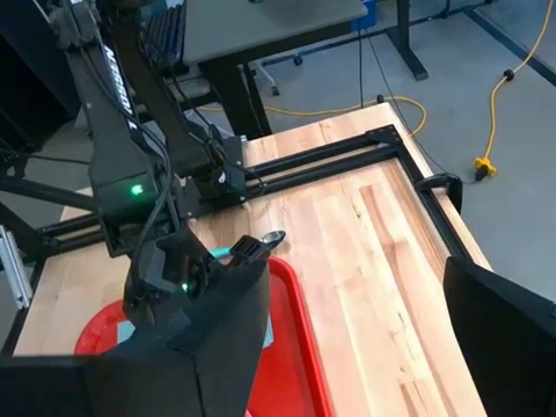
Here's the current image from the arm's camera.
**Question:** Compute the lateral displacement of the red tray @ x=289, y=388 from the center of the fingertips.
(a) 5.0 centimetres right (b) 5.0 centimetres left
**Answer:** b

**Question:** How far ahead, along the approach direction, is the red tray @ x=289, y=388 from the gripper fingers?
(a) 28.4 centimetres (b) 59.9 centimetres (c) 86.9 centimetres (d) 41.3 centimetres
**Answer:** a

